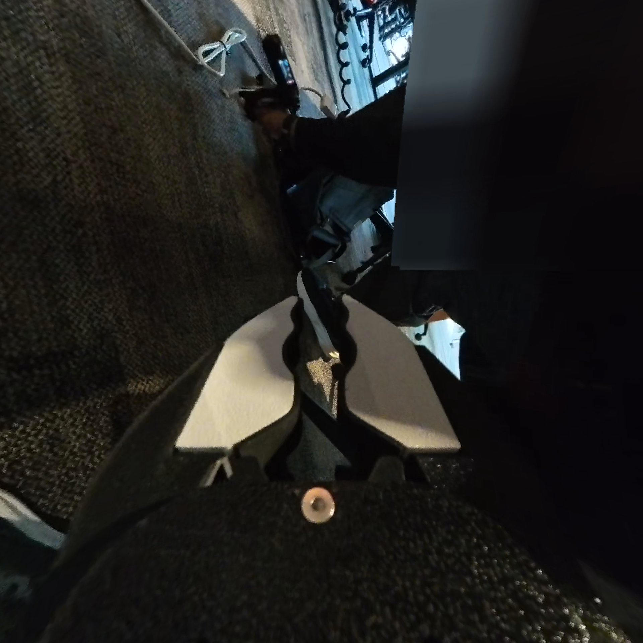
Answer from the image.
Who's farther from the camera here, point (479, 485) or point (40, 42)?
Point (40, 42).
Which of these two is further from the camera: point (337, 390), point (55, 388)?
Point (337, 390).
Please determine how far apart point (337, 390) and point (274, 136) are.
75.9 cm.
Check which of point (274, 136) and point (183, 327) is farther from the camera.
Point (274, 136).
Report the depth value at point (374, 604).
3.9 cm.
